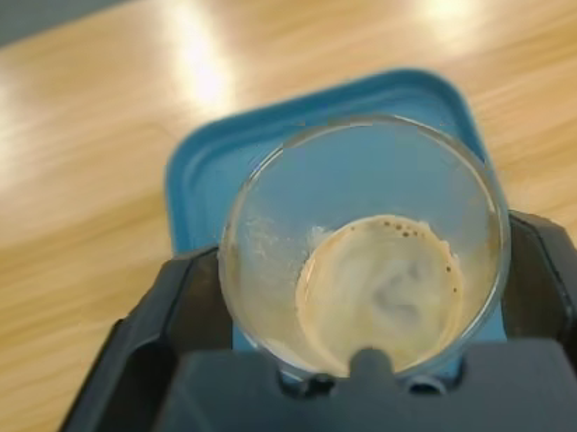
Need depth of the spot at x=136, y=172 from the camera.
Roughly 274mm.
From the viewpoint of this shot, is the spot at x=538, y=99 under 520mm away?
Yes.
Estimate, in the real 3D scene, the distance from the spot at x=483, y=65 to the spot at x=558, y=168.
Roughly 77mm.
